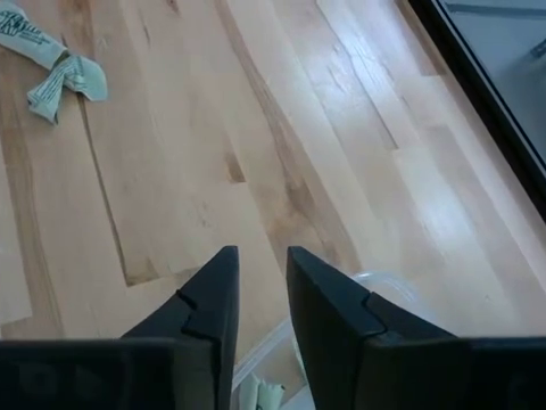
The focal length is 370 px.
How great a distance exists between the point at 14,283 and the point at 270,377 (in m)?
0.135

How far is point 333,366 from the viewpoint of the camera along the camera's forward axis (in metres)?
0.077

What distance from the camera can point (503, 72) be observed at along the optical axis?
220.5 cm

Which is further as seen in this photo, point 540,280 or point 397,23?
point 397,23

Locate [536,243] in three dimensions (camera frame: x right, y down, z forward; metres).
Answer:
(0.222, 0.032, 0.337)

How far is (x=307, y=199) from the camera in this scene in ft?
0.831

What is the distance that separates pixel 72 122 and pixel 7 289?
0.321ft

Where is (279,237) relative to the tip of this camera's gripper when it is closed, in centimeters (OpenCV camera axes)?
(0.4, 0.2, 12.2)

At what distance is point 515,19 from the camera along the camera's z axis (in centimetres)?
255.1

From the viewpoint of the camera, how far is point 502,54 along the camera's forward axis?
228.8 cm

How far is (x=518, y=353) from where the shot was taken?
39mm

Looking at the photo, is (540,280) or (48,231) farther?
(540,280)

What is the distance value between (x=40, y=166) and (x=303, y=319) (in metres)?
0.168

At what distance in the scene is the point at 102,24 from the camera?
0.239 m

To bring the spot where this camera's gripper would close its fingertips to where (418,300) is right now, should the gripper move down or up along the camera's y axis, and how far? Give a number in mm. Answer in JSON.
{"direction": "down", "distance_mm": 45}

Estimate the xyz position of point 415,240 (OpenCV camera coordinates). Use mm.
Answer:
(102, 26, 279)

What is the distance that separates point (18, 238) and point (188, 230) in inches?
3.36

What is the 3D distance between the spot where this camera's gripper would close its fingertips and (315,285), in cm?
2.7

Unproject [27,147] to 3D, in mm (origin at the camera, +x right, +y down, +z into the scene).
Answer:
(-132, -31, 187)

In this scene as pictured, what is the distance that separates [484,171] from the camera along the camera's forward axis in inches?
13.70

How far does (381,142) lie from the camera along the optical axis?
0.307m

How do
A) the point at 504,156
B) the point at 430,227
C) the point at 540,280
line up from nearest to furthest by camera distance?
the point at 430,227 → the point at 540,280 → the point at 504,156

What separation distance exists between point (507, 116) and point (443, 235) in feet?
0.525

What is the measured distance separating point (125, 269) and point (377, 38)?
315mm

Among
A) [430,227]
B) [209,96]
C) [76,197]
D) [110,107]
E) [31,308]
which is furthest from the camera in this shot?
[430,227]

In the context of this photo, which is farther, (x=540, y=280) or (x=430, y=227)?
(x=540, y=280)

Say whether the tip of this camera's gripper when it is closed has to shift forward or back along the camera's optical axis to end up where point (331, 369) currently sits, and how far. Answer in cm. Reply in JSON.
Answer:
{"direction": "back", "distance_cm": 3.1}
